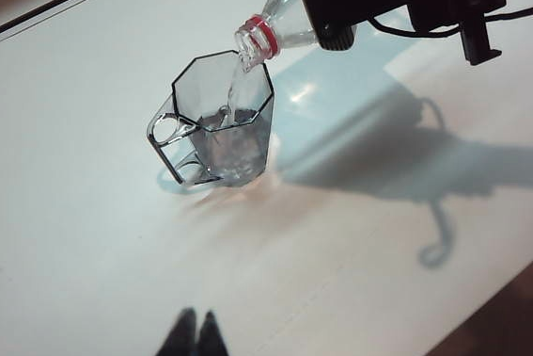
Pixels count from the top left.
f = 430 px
| Up/down (gripper camera) from the tool axis to the bottle | Up |
| the bottle L/R of the gripper | Right |
